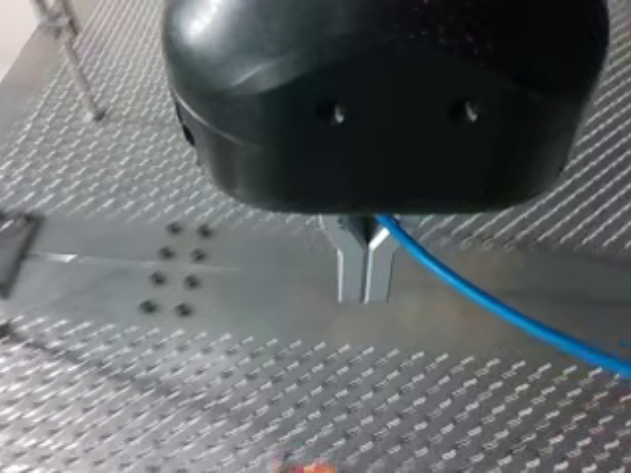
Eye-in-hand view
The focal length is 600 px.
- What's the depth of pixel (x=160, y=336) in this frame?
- 0.500 m from the camera.
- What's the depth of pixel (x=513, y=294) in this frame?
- 0.526 m from the camera.
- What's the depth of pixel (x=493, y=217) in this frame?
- 0.583 m from the camera.
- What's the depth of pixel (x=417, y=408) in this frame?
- 0.459 m from the camera.
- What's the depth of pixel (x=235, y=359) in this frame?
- 0.485 m from the camera.
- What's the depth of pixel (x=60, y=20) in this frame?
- 0.579 m from the camera.
